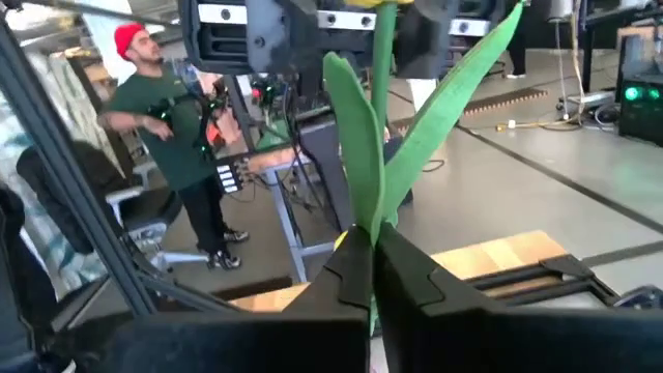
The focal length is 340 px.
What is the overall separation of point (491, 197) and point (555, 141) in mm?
1274

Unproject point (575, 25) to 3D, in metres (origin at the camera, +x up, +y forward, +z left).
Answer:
(1.590, 3.298, -2.438)

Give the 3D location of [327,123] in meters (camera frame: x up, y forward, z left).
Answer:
(0.100, 0.548, 0.004)

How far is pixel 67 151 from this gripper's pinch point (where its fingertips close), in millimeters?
507

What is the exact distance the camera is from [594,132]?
10.637 feet

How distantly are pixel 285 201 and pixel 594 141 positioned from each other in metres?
2.939

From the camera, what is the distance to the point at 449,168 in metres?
3.314

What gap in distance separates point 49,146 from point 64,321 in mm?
2582

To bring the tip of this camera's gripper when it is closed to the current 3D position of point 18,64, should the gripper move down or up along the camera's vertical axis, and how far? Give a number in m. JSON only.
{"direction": "up", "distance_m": 0.164}

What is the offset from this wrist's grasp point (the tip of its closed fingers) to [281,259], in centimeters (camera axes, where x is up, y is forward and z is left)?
(-52.5, 235.3, 37.1)

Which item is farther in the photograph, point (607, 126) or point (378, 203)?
point (607, 126)

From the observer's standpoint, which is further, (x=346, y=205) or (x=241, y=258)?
(x=241, y=258)

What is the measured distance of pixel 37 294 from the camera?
7.485ft

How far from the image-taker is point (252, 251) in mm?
2660

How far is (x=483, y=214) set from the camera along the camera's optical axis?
2.430 meters

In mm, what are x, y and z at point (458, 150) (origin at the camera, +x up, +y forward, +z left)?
(380, 3682, -1407)

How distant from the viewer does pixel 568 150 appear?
9.906ft

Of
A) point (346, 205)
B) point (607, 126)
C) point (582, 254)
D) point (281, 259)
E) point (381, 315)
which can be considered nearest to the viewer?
point (381, 315)

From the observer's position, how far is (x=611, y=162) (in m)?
2.638

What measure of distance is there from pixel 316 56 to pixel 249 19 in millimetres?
42

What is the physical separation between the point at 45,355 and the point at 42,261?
2282mm

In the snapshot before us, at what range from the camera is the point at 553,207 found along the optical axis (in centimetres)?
229.4

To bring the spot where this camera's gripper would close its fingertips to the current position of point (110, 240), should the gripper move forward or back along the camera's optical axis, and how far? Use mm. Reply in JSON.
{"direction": "forward", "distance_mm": 398}

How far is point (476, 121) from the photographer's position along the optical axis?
14.446 ft

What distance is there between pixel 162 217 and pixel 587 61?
4.346m

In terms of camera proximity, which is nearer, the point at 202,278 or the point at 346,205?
the point at 346,205

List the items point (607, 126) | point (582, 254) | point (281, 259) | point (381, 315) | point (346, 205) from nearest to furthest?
point (381, 315) < point (346, 205) < point (582, 254) < point (281, 259) < point (607, 126)
